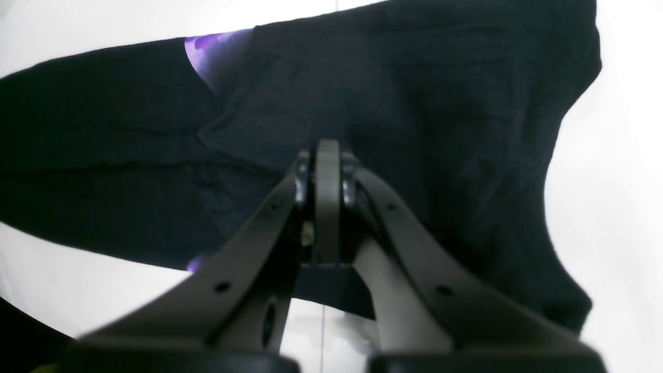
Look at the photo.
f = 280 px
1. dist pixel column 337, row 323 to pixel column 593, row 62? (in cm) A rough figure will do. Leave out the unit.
24
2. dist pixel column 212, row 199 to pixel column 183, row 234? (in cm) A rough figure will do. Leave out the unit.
4
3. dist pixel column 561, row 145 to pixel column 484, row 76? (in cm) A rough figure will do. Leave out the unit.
7
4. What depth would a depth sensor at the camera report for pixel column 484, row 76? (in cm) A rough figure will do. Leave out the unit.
17
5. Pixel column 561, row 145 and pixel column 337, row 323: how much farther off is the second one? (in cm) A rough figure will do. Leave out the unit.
3
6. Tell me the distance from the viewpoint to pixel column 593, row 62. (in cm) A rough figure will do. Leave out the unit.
17
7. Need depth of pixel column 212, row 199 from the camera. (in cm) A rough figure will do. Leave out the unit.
20
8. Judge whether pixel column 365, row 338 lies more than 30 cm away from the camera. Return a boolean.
False
